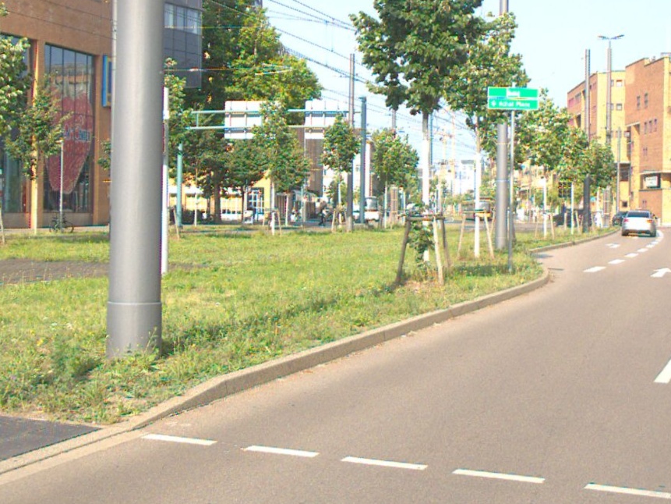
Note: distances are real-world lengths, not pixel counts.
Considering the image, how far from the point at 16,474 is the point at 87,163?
7442 centimetres

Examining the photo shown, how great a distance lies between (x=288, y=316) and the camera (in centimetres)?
1459

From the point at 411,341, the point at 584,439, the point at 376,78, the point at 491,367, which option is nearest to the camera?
the point at 584,439

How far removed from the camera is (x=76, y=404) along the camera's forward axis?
8718 millimetres

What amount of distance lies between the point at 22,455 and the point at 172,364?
2938 millimetres

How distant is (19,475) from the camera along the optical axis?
22.4 ft

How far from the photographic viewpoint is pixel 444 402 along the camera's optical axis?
958 centimetres

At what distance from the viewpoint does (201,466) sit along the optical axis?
7272mm

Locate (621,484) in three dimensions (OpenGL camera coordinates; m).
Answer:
(1.60, -1.24, -7.08)

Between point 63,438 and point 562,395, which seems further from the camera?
point 562,395

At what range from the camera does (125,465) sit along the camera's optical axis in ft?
23.4

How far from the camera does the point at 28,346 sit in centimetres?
1185

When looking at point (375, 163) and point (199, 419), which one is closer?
point (199, 419)

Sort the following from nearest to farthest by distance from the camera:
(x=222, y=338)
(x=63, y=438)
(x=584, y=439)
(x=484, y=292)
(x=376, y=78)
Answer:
1. (x=63, y=438)
2. (x=584, y=439)
3. (x=222, y=338)
4. (x=484, y=292)
5. (x=376, y=78)

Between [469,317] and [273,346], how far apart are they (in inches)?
199

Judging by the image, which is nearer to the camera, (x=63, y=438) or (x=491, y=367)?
(x=63, y=438)

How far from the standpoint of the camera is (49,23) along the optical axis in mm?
74090

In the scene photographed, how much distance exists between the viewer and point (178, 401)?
29.5ft

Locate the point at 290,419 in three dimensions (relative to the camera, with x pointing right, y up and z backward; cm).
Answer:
(-31, -110, -874)

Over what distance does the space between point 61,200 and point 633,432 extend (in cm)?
7091

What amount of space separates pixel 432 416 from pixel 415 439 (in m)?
0.73

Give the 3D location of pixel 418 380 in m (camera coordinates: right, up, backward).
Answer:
(0.70, -1.03, -10.67)

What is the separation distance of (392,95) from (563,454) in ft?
42.0
